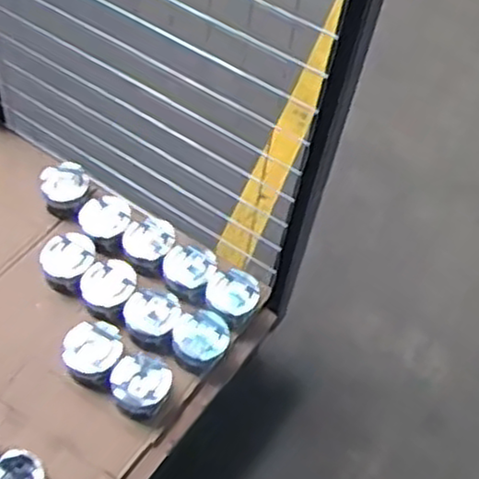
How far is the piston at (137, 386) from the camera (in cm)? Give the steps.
Edges: (141, 352), (141, 419)
Real size ≈ 10.1 cm
Size in the image = 419 − 352 = 67 px
Focal length ≈ 730 px
Distance = focal length × real size ÷ size in the image = 730 × 10.1 ÷ 67 = 110.0 cm
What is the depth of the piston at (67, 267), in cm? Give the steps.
Edges: (84, 234), (54, 289)
Real size ≈ 10.3 cm
Size in the image = √((84 − 54)² + (289 − 234)²) = 63 px
Distance = focal length × real size ÷ size in the image = 730 × 10.3 ÷ 63 = 119.3 cm
